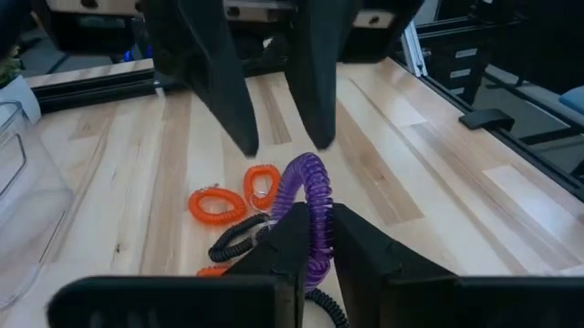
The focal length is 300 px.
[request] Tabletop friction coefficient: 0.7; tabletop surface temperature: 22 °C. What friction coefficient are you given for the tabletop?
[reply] 0.7
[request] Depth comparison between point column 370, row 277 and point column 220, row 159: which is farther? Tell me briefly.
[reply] Point column 220, row 159 is more distant.
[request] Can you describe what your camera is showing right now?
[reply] My gripper is over a wooden tabletop with a purple coil in the middle, orange and black coils behind it, and a clear container on the left.
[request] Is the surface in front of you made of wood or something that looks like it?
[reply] Yes, it has a light wood look with visible planks.
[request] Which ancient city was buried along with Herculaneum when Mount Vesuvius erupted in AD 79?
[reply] Pompeii was buried along with Herculaneum in that eruption.
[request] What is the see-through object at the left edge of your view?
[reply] A clear container
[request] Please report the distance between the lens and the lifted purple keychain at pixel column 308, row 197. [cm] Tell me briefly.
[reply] 10.8 cm from the camera.
